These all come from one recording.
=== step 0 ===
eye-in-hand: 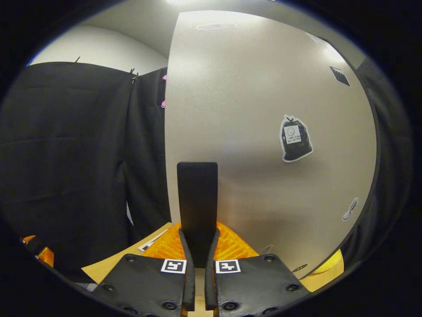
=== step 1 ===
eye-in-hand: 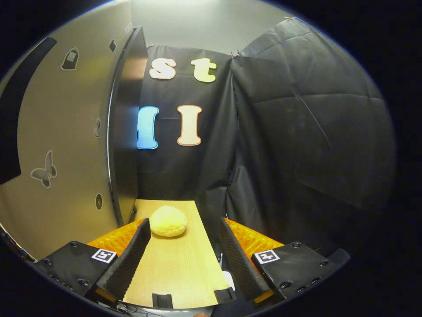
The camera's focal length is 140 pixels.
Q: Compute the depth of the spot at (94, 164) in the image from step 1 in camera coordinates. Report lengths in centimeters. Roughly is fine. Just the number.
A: 22
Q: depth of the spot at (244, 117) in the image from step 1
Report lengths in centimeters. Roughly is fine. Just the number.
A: 84
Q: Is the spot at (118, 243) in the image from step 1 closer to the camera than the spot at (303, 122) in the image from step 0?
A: Yes
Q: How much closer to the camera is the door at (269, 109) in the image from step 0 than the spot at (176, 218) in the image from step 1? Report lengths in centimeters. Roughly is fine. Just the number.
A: 36
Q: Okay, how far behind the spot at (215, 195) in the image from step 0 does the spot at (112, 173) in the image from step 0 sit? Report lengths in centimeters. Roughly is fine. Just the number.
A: 59
